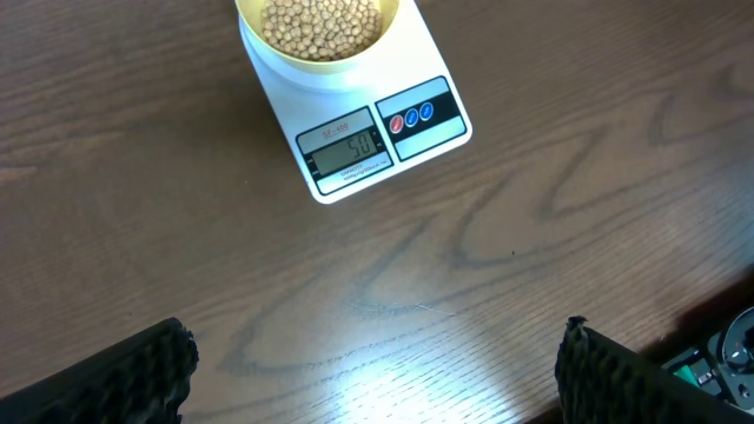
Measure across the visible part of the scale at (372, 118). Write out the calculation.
True span ~ 15.0 cm
Opposite edges: (276, 116), (433, 45)
Apparent span = sqrt((433 - 276)**2 + (116 - 45)**2) = 172 px
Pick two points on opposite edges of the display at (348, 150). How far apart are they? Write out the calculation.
True span ~ 5.1 cm
Opposite edges: (315, 164), (372, 141)
Apparent span = sqrt((372 - 315)**2 + (164 - 141)**2) = 61 px
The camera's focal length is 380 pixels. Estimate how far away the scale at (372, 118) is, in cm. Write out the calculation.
Depth = focal length * true span / apparent span = 380 * 15.0 / 172 = 33.1 cm
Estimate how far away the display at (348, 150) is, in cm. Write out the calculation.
Depth = focal length * true span / apparent span = 380 * 5.1 / 61 = 31.8 cm
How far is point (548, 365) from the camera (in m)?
0.34
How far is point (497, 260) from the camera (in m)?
0.34
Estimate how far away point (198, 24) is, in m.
0.34
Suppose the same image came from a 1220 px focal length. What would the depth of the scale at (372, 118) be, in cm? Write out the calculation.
Depth = focal length * true span / apparent span = 1220 * 15.0 / 172 = 106.4 cm
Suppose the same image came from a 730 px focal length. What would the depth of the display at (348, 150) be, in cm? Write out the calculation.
Depth = focal length * true span / apparent span = 730 * 5.1 / 61 = 61.0 cm
